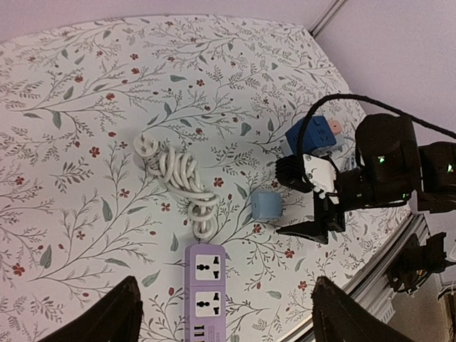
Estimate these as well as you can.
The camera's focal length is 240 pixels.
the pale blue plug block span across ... 5 centimetres.
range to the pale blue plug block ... 37 centimetres.
